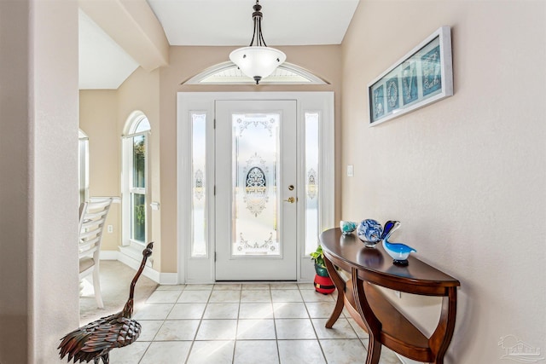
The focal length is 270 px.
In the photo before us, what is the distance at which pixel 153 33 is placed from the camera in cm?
251

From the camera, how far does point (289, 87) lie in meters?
3.03

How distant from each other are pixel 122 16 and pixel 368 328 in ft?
8.87

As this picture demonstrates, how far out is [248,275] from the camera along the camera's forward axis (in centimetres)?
305

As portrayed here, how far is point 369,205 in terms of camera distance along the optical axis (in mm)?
2277

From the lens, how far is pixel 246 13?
2.54 meters

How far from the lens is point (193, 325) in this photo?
2.19 metres

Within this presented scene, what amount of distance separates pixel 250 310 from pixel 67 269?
147cm

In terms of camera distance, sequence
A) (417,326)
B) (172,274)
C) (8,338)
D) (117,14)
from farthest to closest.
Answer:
1. (172,274)
2. (117,14)
3. (417,326)
4. (8,338)

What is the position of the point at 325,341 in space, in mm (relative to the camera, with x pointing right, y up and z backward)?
(383, -1166, -1973)

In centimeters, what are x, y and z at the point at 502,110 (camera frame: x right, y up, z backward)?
(86, 27, -102)

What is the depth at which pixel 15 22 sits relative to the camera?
1.26 metres

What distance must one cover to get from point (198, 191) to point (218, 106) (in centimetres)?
98

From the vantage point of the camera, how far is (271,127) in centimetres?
304

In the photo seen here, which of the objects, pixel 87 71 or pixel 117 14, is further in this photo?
pixel 87 71

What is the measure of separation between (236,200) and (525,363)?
8.25ft

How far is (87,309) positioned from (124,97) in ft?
8.68

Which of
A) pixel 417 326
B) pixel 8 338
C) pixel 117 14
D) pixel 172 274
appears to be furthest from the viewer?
pixel 172 274

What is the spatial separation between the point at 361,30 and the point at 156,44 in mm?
1912

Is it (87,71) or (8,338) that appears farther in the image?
(87,71)

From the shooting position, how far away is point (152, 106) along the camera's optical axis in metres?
3.12

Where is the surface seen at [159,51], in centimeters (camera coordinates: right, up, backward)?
(-112, 129, -267)

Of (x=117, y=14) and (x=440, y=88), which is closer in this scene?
(x=440, y=88)
